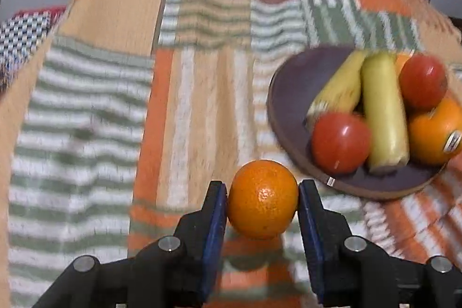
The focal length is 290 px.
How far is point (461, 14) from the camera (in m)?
1.751
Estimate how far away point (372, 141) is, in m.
0.226
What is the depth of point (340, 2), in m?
0.419
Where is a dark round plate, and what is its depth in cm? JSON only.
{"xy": [303, 74], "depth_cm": 29.3}
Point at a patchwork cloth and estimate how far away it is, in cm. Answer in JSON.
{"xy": [136, 102], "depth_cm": 26.5}
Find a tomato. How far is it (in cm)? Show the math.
Location: (340, 144)
Edge pixels: (338, 174), (342, 112)
Apparent size = sqrt((342 - 338)^2 + (174 - 112)^2) = 62 px
Actual size: about 4.7 cm
Distance from the camera = focal length * actual size / apparent size = 290 * 4.7 / 62 = 22.0 cm
